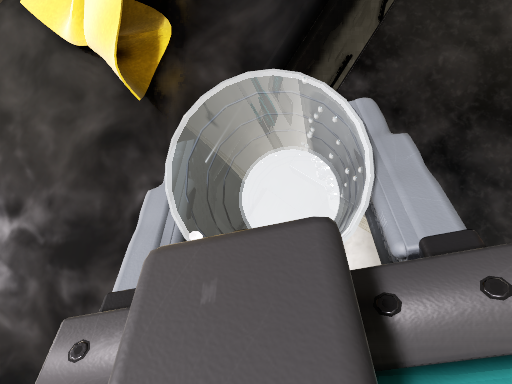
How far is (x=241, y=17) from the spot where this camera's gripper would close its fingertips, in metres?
0.128

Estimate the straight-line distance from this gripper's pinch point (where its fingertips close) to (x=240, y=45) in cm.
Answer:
11.3

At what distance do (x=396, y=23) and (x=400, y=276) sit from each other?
313 millimetres

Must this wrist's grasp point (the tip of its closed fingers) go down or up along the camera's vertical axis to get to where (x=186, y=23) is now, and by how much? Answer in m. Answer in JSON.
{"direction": "up", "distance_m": 0.094}

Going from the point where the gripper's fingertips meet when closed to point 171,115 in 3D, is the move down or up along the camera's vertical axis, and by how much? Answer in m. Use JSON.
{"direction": "up", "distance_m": 0.032}

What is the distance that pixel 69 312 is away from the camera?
24.2cm

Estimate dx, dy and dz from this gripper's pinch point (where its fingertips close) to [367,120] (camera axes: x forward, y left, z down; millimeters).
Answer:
(-29, -30, -6)

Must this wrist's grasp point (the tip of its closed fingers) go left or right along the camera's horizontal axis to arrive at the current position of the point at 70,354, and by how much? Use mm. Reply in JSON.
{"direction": "left", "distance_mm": 46}

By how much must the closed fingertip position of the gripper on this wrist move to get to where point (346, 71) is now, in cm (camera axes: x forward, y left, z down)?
(23.5, -8.6, -10.8)

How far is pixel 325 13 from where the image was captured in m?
0.255

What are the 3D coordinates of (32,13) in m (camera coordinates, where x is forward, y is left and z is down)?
(0.275, 0.164, -0.131)

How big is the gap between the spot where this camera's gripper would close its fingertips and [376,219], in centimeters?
5.3

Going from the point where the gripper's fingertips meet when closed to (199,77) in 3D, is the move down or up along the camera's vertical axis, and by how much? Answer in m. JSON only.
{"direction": "up", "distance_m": 0.056}

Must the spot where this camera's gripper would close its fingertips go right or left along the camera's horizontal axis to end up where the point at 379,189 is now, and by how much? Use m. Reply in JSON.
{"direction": "right", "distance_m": 0.025}

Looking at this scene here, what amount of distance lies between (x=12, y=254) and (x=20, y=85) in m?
0.121

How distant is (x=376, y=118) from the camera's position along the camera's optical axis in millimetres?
128

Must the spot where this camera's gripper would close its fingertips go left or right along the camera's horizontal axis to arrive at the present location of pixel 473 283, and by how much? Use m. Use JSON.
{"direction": "right", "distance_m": 0.029}

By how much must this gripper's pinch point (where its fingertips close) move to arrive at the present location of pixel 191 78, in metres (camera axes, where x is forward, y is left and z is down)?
(0.087, 0.050, -0.056)

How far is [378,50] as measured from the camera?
1.055 feet

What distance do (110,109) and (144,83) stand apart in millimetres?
31
